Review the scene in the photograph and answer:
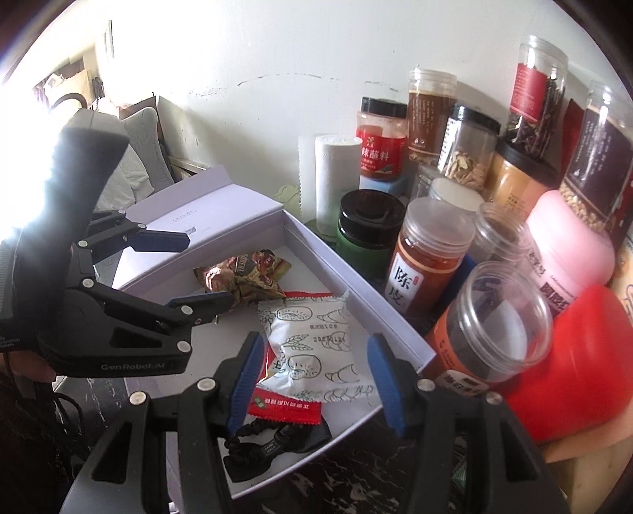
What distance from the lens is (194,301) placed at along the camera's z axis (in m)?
0.136

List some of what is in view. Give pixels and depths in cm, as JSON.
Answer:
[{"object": "black strap", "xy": [269, 443], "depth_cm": 15.8}, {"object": "gold packet", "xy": [245, 276], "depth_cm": 19.9}, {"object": "dark marble counter", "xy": [356, 474], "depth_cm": 15.0}, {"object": "white packet", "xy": [316, 344], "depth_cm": 17.4}, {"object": "red sachet", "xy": [285, 411], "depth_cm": 17.7}]

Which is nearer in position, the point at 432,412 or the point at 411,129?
the point at 432,412

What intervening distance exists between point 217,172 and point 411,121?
373mm

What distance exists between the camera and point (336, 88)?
30.3 cm

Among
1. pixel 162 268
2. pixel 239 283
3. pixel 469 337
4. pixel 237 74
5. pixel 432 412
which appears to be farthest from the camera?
pixel 237 74

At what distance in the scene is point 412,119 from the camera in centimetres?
22.8

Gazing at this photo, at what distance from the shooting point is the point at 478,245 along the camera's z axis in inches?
6.30

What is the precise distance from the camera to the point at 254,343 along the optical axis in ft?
0.342

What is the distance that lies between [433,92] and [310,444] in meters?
0.360

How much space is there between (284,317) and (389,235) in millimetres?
128

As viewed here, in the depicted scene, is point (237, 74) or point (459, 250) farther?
point (237, 74)

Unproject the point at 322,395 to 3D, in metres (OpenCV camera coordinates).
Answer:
(0.006, 0.091, 0.165)

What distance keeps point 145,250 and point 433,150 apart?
0.310 meters

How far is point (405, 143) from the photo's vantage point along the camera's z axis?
26.1cm

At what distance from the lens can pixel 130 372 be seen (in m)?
0.081

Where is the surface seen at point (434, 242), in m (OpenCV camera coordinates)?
(0.090, -0.023, 0.165)

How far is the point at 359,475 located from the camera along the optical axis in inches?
5.90
